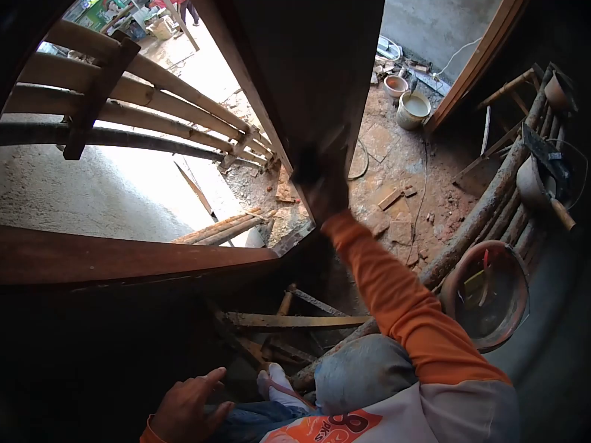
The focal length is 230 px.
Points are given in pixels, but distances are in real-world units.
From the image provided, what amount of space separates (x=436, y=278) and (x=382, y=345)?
369 millimetres

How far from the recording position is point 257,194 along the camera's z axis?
226.7cm

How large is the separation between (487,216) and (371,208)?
62.19 inches

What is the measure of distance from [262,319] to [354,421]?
0.60m

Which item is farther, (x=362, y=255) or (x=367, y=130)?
(x=367, y=130)

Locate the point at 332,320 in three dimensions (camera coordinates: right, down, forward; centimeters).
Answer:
(17.1, 46.0, 98.7)

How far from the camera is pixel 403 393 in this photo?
16.2 centimetres

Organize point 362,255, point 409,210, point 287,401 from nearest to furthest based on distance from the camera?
point 362,255 → point 287,401 → point 409,210

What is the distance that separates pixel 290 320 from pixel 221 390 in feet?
1.99

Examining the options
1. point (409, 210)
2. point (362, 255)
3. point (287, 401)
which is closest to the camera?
point (362, 255)

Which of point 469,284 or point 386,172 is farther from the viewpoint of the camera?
point 386,172

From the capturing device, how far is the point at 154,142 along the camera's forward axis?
0.57m

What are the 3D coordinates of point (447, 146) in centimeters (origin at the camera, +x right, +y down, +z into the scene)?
(172.0, -86.6, 206.6)

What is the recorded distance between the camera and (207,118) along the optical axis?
0.73 m

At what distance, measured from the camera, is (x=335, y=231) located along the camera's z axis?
0.39m

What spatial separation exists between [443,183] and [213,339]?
239.9cm

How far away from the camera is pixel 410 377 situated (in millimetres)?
207

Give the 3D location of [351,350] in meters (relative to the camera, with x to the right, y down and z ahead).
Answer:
(0.069, 0.158, 0.242)

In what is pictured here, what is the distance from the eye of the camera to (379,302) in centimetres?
33.9

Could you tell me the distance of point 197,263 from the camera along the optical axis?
54.5cm

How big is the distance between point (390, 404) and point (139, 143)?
2.453ft

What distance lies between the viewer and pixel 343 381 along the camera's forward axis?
0.668ft
